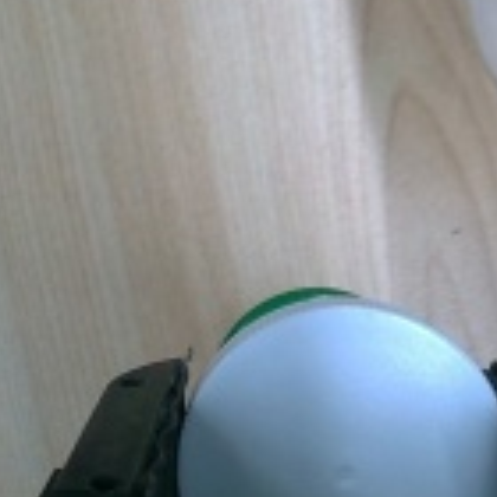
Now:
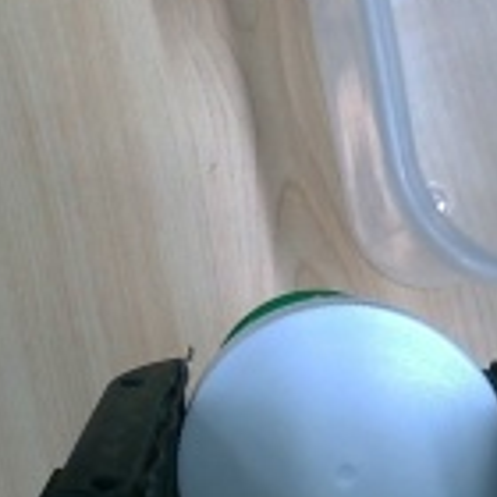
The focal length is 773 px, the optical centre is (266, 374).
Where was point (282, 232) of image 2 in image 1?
[372, 42]
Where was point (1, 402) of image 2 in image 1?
out of view
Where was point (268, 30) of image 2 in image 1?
out of view
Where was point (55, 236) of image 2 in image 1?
[34, 47]
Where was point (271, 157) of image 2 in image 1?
out of view
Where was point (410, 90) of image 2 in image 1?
out of view
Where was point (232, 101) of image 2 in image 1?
out of view
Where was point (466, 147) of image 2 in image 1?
out of view
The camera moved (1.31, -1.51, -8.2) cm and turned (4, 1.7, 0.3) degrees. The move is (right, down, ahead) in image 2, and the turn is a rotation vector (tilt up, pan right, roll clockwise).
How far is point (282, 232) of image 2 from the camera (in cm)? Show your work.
Same point in image 1: (372, 42)
Lens distortion: small
Without the rotation = (372, 42) rotated by (-4, -1.7, -0.3) degrees = (345, 105)
Shift in y = 105 − 232 = -127 px
Pixels from centre = 105 − 374 = -269 px
Depth = (focal length × move down − pixels from centre × move ahead) / shift = (773 × (-1.51) − (-269) × (-8.2)) / (-127) = (-1167.23 − 2205.8) / (-127) = -3373.03 / (-127) = 26.6 cm
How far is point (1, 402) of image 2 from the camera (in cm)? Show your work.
Same point in image 1: out of view, so can't triangulate
Depth ≈ 26.1 cm
